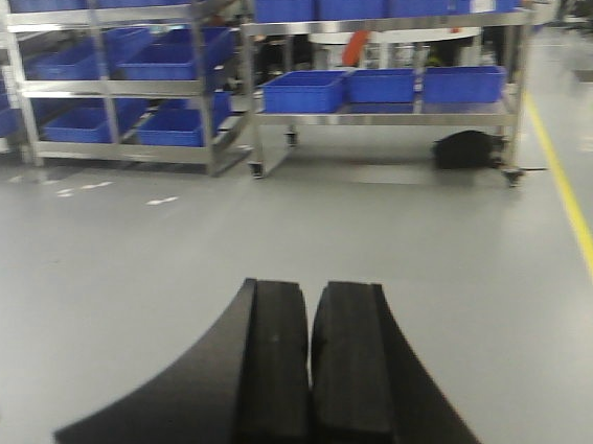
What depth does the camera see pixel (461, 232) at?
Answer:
2.24m.
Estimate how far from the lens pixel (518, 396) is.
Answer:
1.39m.
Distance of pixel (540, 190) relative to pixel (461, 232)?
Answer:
0.64m.
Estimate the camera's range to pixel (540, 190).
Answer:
2.59m.
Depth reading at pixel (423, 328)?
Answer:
1.66m.
